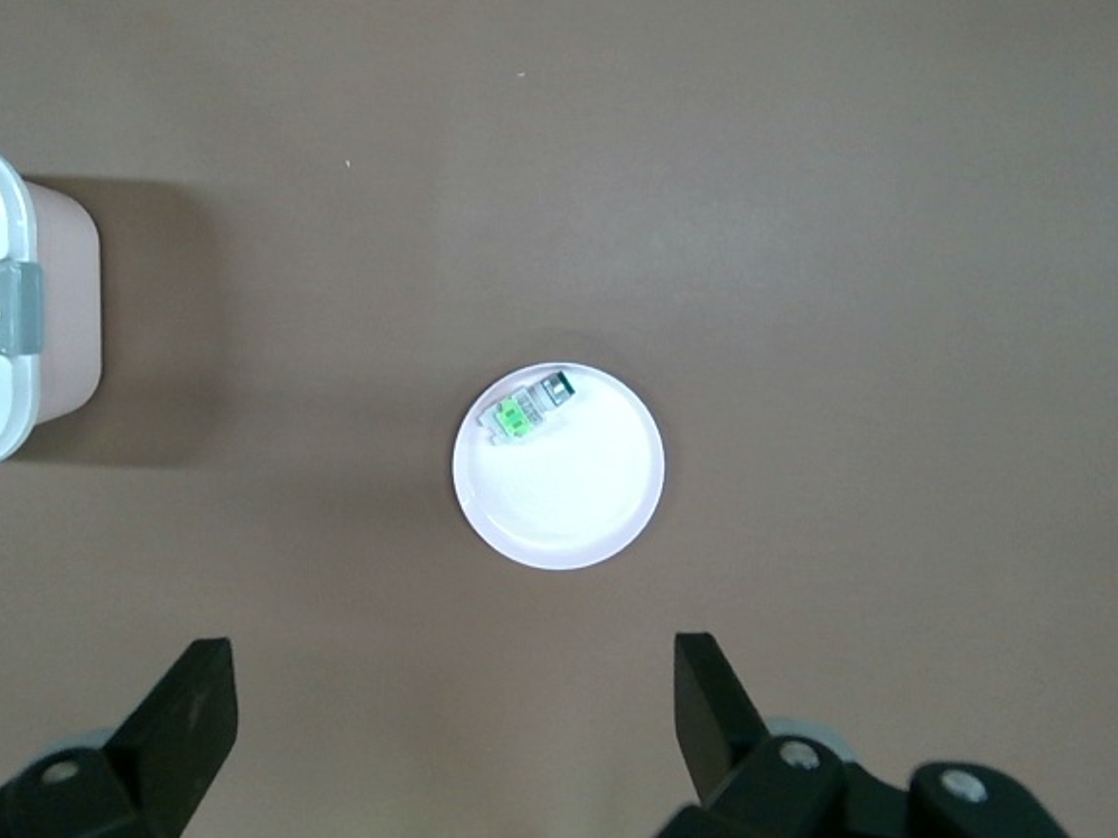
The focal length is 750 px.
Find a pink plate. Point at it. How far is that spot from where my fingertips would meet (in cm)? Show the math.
Where the fingertips would meet: at (455, 649), depth ≈ 16.4 cm
Pink plate: at (587, 501), depth ≈ 66.6 cm
Ahead = object depth - fingertip depth = 66.6 - 16.4 = 50.2 cm
Right of the fingertips ≈ 8.5 cm
Down from the fingertips ≈ 5.0 cm
Distance = sqrt(ahead^2 + right^2 + down^2) = sqrt(50.2^2 + 8.5^2 + 5.0^2) = 51.2 cm
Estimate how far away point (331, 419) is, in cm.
67.2
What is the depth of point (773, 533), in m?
0.670
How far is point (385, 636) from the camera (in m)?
0.693
